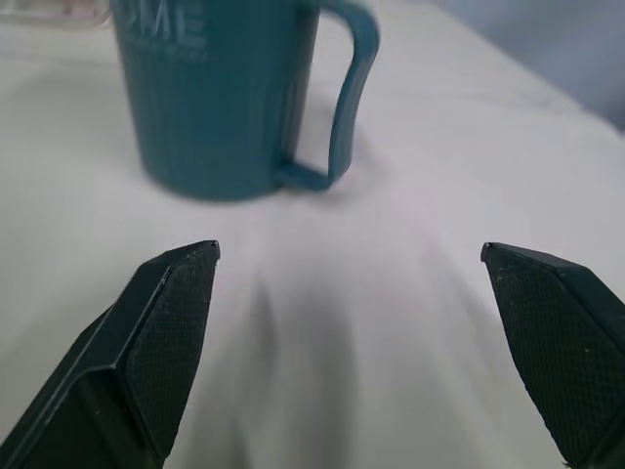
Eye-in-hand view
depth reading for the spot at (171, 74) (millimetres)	137
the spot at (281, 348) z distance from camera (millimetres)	129
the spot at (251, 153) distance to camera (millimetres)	170
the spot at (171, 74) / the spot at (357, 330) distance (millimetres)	114
